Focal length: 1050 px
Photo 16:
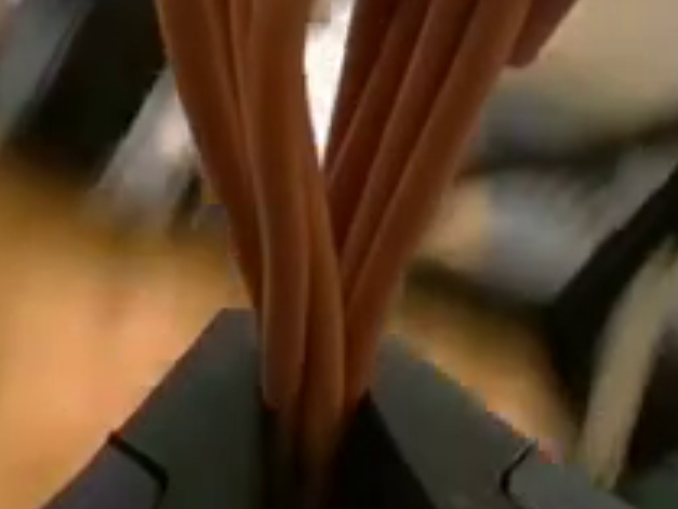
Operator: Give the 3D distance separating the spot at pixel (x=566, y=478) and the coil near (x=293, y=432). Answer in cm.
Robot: 2.4 cm.
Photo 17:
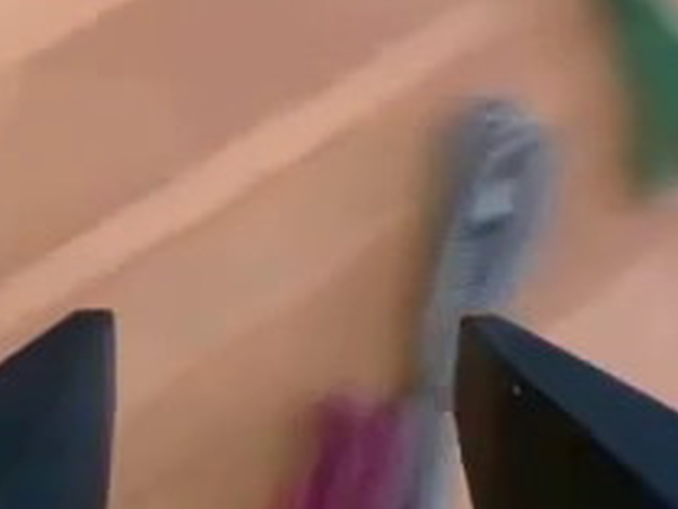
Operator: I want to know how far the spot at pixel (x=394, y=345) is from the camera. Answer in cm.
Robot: 30.1 cm.
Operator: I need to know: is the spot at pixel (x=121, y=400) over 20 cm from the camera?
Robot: Yes.
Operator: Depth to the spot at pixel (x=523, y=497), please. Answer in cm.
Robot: 9.3 cm.
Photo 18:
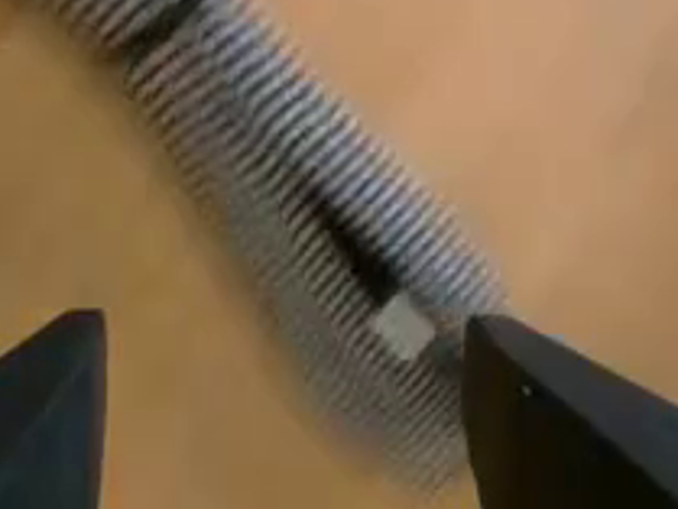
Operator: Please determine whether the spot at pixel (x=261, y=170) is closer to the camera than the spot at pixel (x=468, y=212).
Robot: Yes.
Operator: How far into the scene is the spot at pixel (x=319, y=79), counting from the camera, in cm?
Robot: 14.6 cm.
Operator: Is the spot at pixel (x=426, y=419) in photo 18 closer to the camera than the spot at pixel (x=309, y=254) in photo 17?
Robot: Yes.
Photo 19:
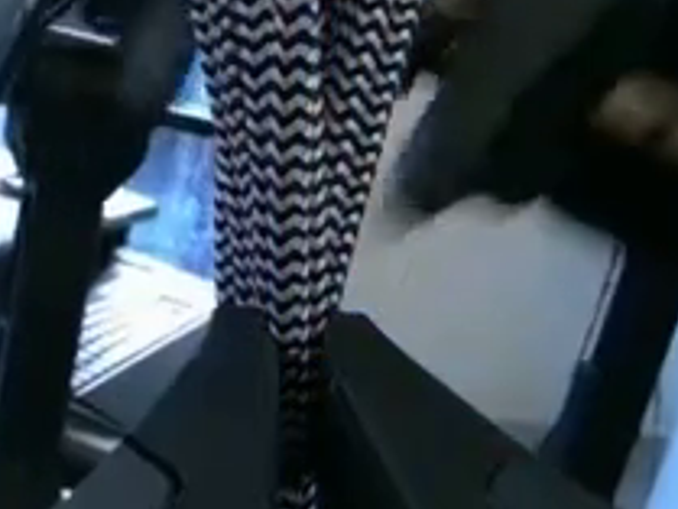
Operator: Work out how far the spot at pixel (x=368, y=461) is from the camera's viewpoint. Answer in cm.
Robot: 7.8 cm.
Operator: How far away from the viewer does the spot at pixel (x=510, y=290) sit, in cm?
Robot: 363.8 cm.
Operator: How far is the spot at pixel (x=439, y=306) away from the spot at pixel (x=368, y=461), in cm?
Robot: 365.2 cm.
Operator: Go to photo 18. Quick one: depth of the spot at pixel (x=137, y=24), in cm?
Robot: 12.7 cm.
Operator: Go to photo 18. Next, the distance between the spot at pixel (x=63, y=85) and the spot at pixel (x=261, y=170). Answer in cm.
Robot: 3.1 cm.
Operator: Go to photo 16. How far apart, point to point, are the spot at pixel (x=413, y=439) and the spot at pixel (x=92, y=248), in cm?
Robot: 53.0 cm.
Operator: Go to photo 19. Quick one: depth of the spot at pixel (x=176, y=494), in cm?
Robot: 6.7 cm.
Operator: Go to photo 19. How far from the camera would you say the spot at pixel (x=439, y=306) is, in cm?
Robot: 371.2 cm.
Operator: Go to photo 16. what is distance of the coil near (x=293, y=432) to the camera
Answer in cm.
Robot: 8.9 cm.
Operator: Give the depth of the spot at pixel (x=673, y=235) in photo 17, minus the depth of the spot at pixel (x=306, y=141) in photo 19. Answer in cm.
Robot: 24.9 cm.
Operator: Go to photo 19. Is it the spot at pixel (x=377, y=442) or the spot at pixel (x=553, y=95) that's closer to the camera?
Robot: The spot at pixel (x=377, y=442).
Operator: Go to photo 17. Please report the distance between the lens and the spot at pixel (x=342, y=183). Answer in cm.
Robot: 30.0 cm.
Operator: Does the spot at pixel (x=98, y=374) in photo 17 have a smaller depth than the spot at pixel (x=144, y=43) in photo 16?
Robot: Yes.
